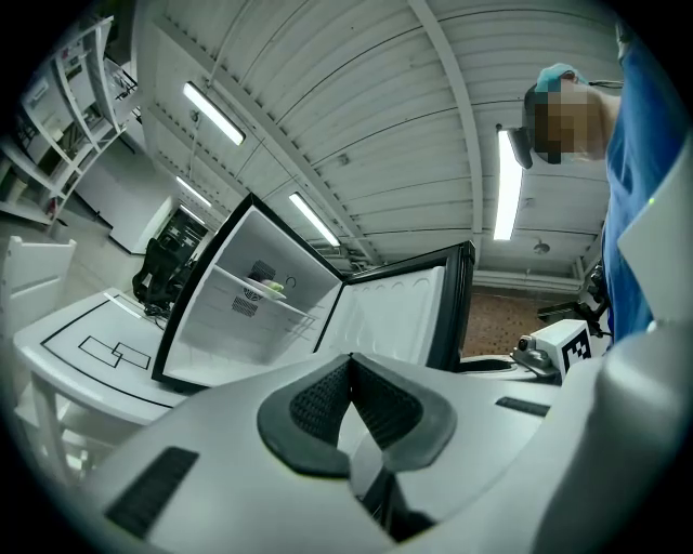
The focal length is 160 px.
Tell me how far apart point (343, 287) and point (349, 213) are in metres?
2.387

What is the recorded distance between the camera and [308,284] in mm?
655

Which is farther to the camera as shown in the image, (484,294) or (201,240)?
(201,240)

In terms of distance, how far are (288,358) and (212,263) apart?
1.327 ft

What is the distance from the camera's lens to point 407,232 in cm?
253.4

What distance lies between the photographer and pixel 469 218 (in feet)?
5.833

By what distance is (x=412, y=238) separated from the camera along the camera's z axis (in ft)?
8.639

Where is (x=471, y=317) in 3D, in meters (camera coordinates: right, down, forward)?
(1.987, 0.690, 2.224)

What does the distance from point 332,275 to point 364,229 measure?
255.6cm

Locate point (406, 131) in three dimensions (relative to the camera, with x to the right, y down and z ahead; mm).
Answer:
(567, -1389, 1231)

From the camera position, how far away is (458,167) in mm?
1314

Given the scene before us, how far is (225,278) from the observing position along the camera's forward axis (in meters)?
0.454

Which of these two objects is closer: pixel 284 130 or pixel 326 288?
pixel 326 288

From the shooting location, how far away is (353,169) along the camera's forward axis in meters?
1.878

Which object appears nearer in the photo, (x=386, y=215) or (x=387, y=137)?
(x=387, y=137)

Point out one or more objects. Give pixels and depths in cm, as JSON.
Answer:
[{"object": "small fridge", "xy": [255, 303], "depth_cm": 53.7}]

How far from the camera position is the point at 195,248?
4455 mm

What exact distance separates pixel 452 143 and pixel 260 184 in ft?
10.346
